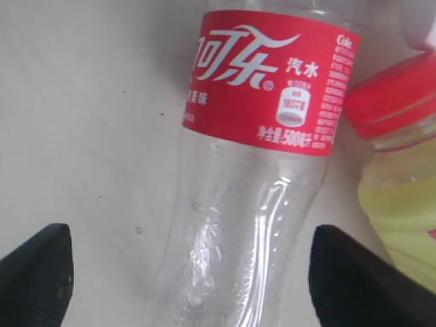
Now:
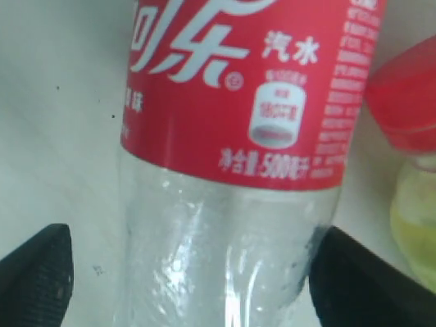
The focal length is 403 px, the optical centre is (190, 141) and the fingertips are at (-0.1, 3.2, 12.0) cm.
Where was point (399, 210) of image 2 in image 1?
[363, 181]
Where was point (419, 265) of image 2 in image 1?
[375, 217]
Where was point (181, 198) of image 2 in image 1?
[228, 159]
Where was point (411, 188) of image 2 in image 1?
[371, 167]
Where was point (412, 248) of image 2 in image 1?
[370, 204]
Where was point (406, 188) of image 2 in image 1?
[368, 168]
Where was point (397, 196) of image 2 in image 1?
[362, 176]
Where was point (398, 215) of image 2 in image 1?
[364, 185]
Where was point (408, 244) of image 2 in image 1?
[368, 202]
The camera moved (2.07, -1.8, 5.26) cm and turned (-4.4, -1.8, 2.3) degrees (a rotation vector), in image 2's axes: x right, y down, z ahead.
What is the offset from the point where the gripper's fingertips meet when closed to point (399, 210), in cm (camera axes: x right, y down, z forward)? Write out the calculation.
In image 1: (363, 181)
Lens distortion: small
Without the rotation = (363, 181) rotated by (4.4, 1.8, -2.3) degrees = (378, 143)
Shift in y = 143 − 210 = -67 px
Pixels from centre = 143 − 141 = 2 px
Depth = (focal length × move down − pixels from centre × move ahead) / shift = (403 × (-1.8) − 2 × 5.26) / (-67) = (-725.4 − 10.52) / (-67) = -735.92 / (-67) = 11.0 cm
Right of the camera = (x − centre x) × depth / focal length = (399 − 190) × 11.0 / 403 = 5.7 cm
Down from the camera = (y − centre y) × depth / focal length = (210 − 141) × 11.0 / 403 = 1.9 cm
Offset = (right, down, depth) − fingertips = (5.7, 1.9, 11.0) − (-0.1, 3.2, 12.0) = (5.8, -1.3, -1.0) cm
Between the fingers? no
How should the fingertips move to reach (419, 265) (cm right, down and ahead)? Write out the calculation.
In image 1: (375, 217)
Lens distortion: small
Without the rotation = (375, 217) rotated by (4.4, 1.8, -2.3) degrees = (391, 179)
Shift in y = 179 − 265 = -86 px
Pixels from centre = 179 − 141 = 38 px
Depth = (focal length × move down − pixels from centre × move ahead) / shift = (403 × (-1.8) − 38 × 5.26) / (-86) = (-725.4 − 199.88) / (-86) = -925.28 / (-86) = 10.8 cm
Right of the camera = (x − centre x) × depth / focal length = (419 − 190) × 10.8 / 403 = 6.1 cm
Down from the camera = (y − centre y) × depth / focal length = (265 − 141) × 10.8 / 403 = 3.3 cm
Offset = (right, down, depth) − fingertips = (6.1, 3.3, 10.8) − (-0.1, 3.2, 12.0) = (6.2, 0.1, -1.2) cm
Between the fingers? no
